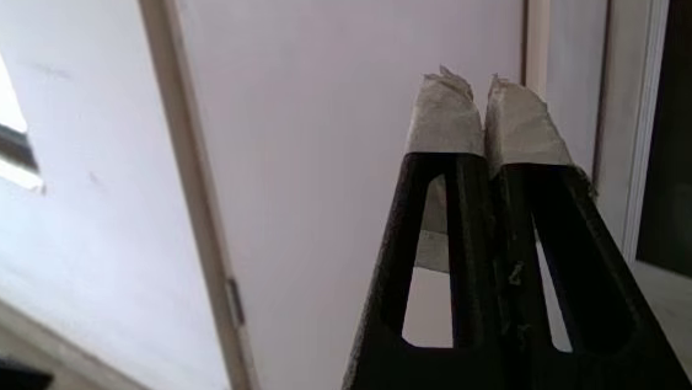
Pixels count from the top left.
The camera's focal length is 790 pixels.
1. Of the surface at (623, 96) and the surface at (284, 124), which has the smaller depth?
The surface at (623, 96).
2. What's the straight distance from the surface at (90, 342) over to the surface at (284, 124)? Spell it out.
Ninety-four centimetres.
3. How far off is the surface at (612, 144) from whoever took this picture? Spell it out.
Fifty-one centimetres.
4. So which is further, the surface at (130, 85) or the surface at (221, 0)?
The surface at (130, 85).
